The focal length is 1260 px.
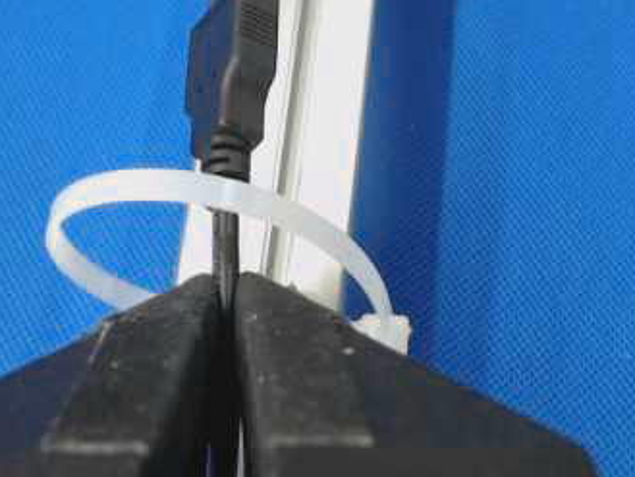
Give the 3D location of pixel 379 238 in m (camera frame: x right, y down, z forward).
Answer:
(0.012, 0.000, 0.249)

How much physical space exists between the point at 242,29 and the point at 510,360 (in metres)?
0.114

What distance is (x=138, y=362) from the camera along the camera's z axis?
0.369 ft

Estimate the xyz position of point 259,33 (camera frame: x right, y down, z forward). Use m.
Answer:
(-0.007, -0.025, 0.151)

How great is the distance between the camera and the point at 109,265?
0.238m

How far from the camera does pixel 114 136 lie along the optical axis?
9.87 inches

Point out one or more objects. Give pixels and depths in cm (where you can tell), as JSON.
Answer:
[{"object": "silver frame bar", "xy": [309, 20], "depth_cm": 24.4}, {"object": "wire", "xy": [224, 244]}]

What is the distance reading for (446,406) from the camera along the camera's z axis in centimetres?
10.2

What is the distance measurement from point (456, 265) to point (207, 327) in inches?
4.92

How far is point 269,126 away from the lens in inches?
9.30

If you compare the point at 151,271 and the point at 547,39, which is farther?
the point at 547,39

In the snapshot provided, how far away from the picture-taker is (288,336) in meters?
0.117

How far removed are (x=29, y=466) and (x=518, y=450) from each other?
0.035 metres

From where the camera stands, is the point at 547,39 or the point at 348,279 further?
the point at 547,39

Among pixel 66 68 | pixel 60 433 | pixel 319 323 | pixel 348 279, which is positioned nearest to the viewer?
pixel 60 433

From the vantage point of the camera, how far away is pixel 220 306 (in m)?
0.141

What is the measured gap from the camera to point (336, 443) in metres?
0.091

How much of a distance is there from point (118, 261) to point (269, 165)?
0.115 feet
